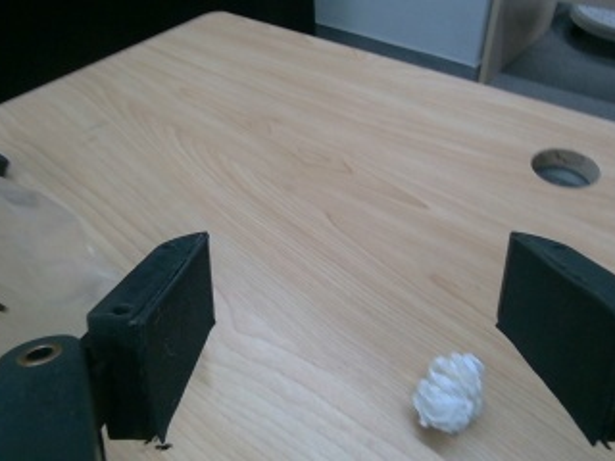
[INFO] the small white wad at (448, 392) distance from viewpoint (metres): 0.191
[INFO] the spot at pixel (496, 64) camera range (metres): 1.471
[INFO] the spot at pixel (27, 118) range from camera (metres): 0.476
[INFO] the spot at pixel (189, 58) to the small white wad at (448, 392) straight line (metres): 0.501
